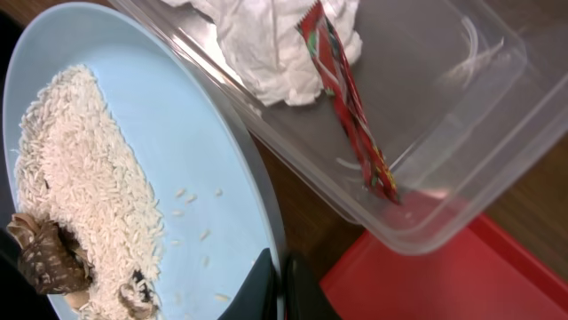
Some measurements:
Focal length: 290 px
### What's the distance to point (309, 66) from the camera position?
~0.204 m

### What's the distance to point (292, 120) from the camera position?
~0.227 m

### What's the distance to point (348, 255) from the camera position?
~0.236 m

